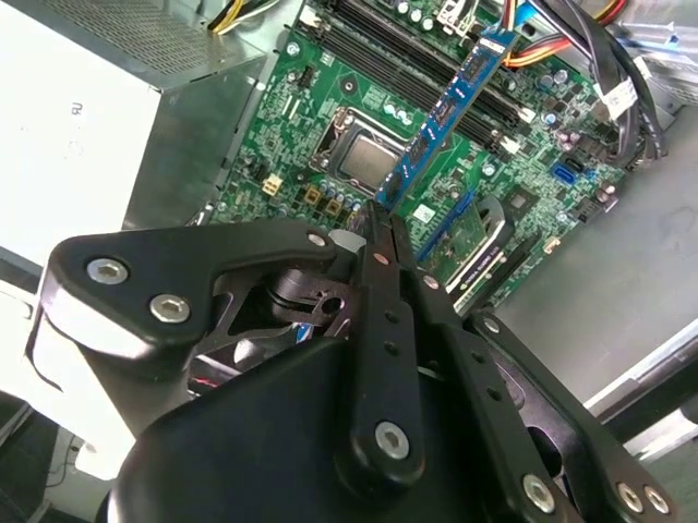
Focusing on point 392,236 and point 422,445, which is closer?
point 422,445

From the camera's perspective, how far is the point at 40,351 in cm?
7.7

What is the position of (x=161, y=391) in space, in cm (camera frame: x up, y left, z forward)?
(-2.3, 3.1, 7.2)

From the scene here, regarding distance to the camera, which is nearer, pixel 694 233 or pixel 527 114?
pixel 694 233

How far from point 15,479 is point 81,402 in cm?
258.7

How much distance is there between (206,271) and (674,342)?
19.8 centimetres

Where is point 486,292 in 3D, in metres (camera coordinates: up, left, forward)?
(-0.028, -0.113, 0.349)

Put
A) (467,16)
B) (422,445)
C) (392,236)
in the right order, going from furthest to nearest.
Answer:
(467,16)
(392,236)
(422,445)

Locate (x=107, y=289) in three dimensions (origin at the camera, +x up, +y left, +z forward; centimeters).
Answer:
(-0.5, 3.9, 7.0)

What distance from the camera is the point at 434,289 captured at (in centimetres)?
13.0

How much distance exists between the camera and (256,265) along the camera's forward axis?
0.320ft

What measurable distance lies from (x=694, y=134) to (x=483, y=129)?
125mm

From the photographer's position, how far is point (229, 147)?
33.0 centimetres

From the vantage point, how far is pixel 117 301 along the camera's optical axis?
0.069 meters

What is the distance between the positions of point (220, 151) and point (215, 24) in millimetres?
83

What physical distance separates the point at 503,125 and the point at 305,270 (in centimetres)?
22.7

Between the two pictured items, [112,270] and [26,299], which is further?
[26,299]

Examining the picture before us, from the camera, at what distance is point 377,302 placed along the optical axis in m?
0.098

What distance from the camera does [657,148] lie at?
24.1cm

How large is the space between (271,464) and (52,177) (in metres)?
0.187

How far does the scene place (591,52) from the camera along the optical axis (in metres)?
0.205

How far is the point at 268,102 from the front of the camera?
0.994 ft

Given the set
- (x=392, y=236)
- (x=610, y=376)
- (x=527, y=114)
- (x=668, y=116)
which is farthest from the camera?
(x=668, y=116)
